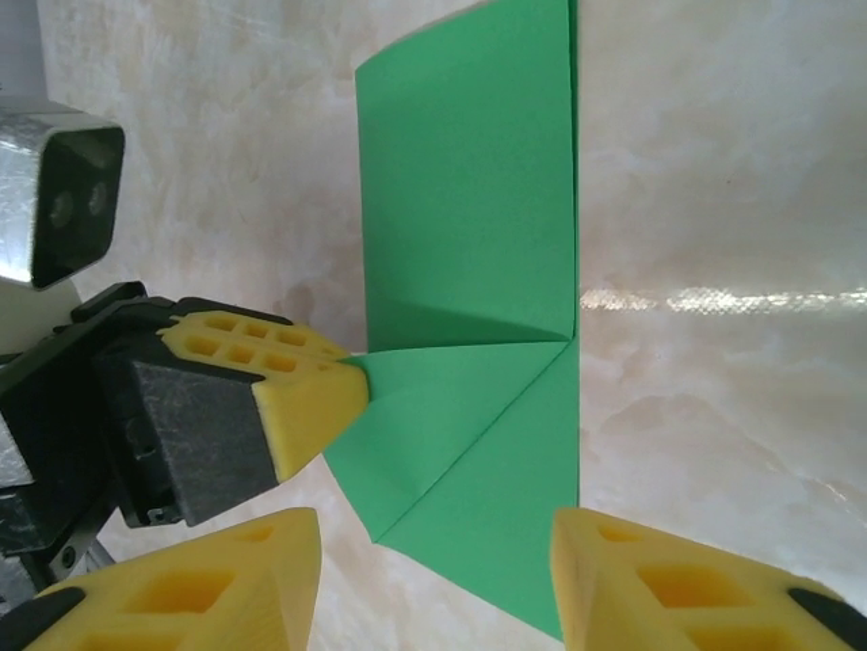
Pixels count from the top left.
Prompt: Estimate the distance from the fingertips to the green sheet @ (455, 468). Report lengths in cm. A rough figure will do.
Response: 10 centimetres

